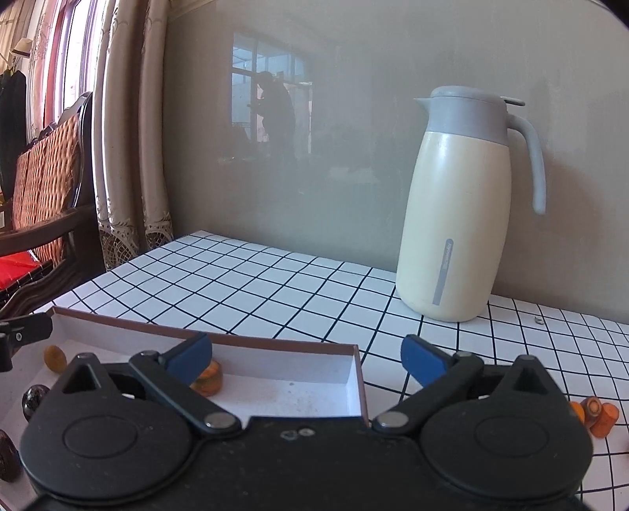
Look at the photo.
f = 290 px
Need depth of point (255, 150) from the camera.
51.0 cm
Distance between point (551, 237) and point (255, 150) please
52.9 cm
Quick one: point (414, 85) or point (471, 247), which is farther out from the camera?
Point (414, 85)
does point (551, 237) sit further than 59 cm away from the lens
Nope
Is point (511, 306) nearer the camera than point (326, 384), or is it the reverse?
Point (326, 384)
